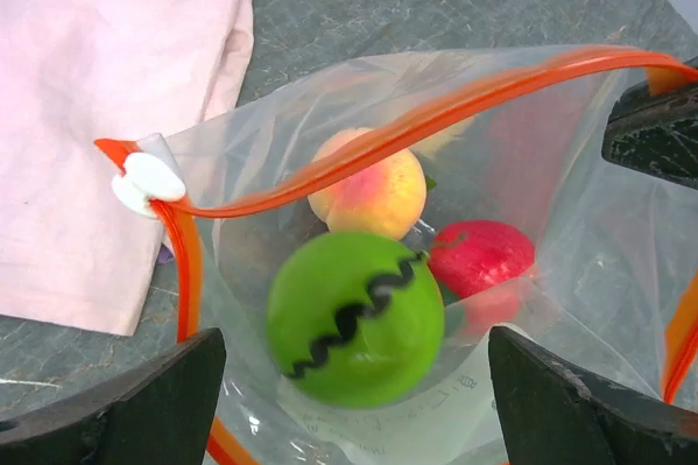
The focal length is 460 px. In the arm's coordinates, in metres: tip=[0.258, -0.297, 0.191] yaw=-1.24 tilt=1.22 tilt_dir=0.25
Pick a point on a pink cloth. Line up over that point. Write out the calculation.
Pink cloth: pixel (80, 70)
Spot straight below the gripper: (338, 353)
Offset right in the picture ≈ -0.164 m
Offset up in the picture ≈ 0.209 m
Picture right, in the arm's axes = (cos(yaw), sin(yaw)) = (cos(-1.24), sin(-1.24)) = (0.325, -0.946)
Picture up, in the arm's axes = (-sin(yaw), cos(yaw)) = (0.946, 0.325)
Move = offset right × picture right + offset up × picture up = -0.164 × (0.325, -0.946) + 0.209 × (0.946, 0.325) = (0.144, 0.223) m
Goal = tip + move = (0.258, -0.297) + (0.144, 0.223) = (0.402, -0.074) m
Distance to move = √(0.144² + 0.223²) = 0.265 m
Lined up before moving (within 0.02 m)? 0.265 ≥ 0.02, so no
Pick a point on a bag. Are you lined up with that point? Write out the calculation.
Bag: pixel (622, 291)
Spot straight below the gripper: (338, 353)
Offset right in the picture ≈ 0.297 m
Offset up in the picture ≈ 0.093 m
Picture right, in the arm's axes = (cos(yaw), sin(yaw)) = (cos(-1.24), sin(-1.24)) = (0.325, -0.946)
Picture up, in the arm's axes = (-sin(yaw), cos(yaw)) = (0.946, 0.325)
Move = offset right × picture right + offset up × picture up = 0.297 × (0.325, -0.946) + 0.093 × (0.946, 0.325) = (0.185, -0.251) m
Goal = tip + move = (0.258, -0.297) + (0.185, -0.251) = (0.443, -0.548) m
Distance to move = √(0.185² + (-0.251)²) = 0.312 m
Lined up (within 0.02 m)? 0.312 ≥ 0.02, so no
